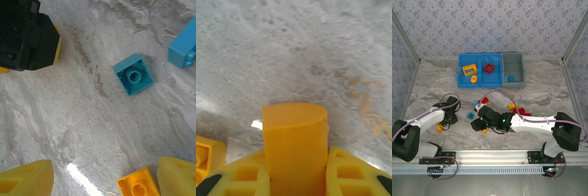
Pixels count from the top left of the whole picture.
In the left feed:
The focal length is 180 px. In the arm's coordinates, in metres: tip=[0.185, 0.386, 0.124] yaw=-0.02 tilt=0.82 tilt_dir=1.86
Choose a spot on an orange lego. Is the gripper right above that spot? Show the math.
Orange lego: at (141, 190)
Where the gripper would land: (135, 162)
Gap right in the picture ≈ 0.006 m
Gap up in the picture ≈ -0.024 m
Picture right, in the arm's axes = (cos(yaw), sin(yaw)) = (cos(-0.02), sin(-0.02)) = (1.000, -0.020)
Picture up, in the arm's axes = (-sin(yaw), cos(yaw)) = (0.020, 1.000)
Move = gap right · picture right + gap up · picture up = 0.006 · (1.000, -0.020) + (-0.024) · (0.020, 1.000) = (0.006, -0.024) m
Goal = tip + move = (0.185, 0.386) + (0.006, -0.024) = (0.191, 0.362) m
Length of the move = √(0.006² + (-0.024)²) = 0.025 m
Lined up (within 0.02 m)? 0.025 ≥ 0.02, so no
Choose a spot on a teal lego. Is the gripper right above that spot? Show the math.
Teal lego: at (134, 74)
Where the gripper would land: (135, 162)
Gap right in the picture ≈ 0.008 m
Gap up in the picture ≈ 0.091 m
Picture right, in the arm's axes = (cos(yaw), sin(yaw)) = (cos(-0.02), sin(-0.02)) = (1.000, -0.020)
Picture up, in the arm's axes = (-sin(yaw), cos(yaw)) = (0.020, 1.000)
Move = gap right · picture right + gap up · picture up = 0.008 · (1.000, -0.020) + 0.091 · (0.020, 1.000) = (0.010, 0.091) m
Goal = tip + move = (0.185, 0.386) + (0.010, 0.091) = (0.195, 0.477) m
Length of the move = √(0.010² + 0.091²) = 0.092 m
Lined up (within 0.02 m)? 0.092 ≥ 0.02, so no
